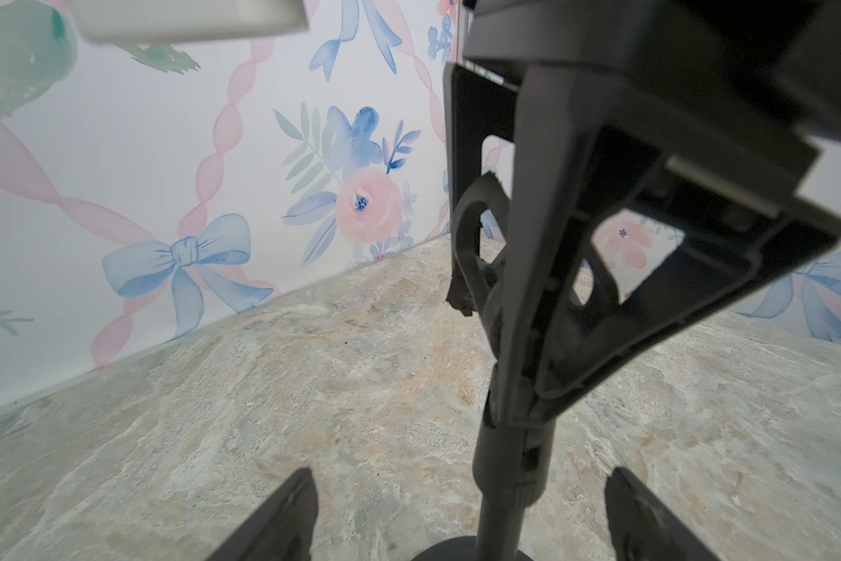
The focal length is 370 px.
1. how much do i slide the jaws over and up or down so they're lined up on the rod at (506, 485)
Tell me briefly.
Just 1.3 cm right and 2.0 cm down.
2. How far ahead of your fingertips is the rod at (506, 485), counting only the way the gripper faces? Answer in a sentence.
That'd be 1.2 cm.
